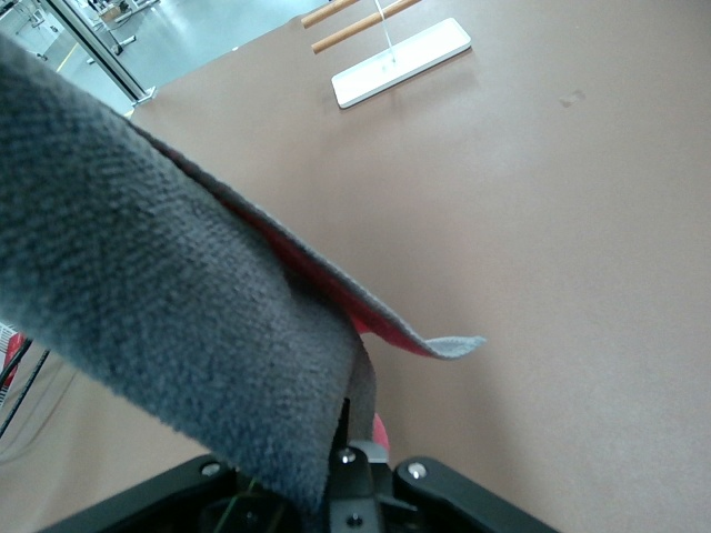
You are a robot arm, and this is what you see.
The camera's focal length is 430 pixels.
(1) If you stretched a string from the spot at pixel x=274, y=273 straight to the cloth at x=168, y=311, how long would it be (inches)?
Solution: About 1.5in.
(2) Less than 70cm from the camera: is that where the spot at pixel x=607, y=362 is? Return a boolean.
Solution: True
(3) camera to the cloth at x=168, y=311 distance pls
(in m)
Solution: About 0.091m.
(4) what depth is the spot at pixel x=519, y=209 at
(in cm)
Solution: About 48.3cm.
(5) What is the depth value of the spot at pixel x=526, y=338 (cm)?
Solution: About 39.8cm.
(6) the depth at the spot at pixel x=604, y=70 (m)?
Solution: About 0.558m.
